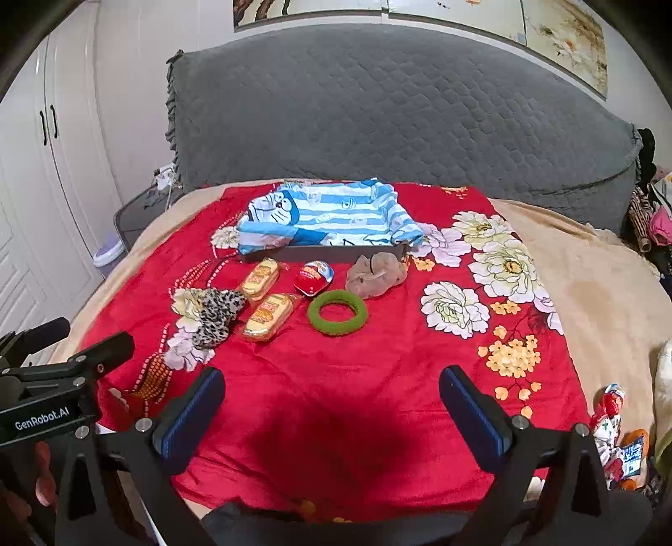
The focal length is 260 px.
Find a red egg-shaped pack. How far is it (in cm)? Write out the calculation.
Location: (312, 277)
Opposite edges: (299, 291), (327, 263)
Apparent size = sqrt((327 - 299)**2 + (291 - 263)**2) = 40 px
Actual size ~ 6.3 cm
Depth = focal length * actual size / apparent size = 260 * 6.3 / 40 = 41.0 cm
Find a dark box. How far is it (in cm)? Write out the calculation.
Location: (319, 253)
Opposite edges: (242, 255), (406, 253)
Apparent size = sqrt((406 - 242)**2 + (255 - 253)**2) = 164 px
Actual size ~ 30.4 cm
Depth = focal length * actual size / apparent size = 260 * 30.4 / 164 = 48.2 cm
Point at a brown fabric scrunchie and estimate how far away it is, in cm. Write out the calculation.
Location: (376, 274)
Opposite edges: (345, 281), (407, 268)
Apparent size = sqrt((407 - 345)**2 + (281 - 268)**2) = 63 px
Actual size ~ 9.5 cm
Depth = focal length * actual size / apparent size = 260 * 9.5 / 63 = 39.2 cm
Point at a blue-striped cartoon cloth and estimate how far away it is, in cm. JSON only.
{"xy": [331, 214], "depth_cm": 58.6}
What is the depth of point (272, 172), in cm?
81.5
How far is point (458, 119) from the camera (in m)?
0.623
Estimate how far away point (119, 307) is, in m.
0.373
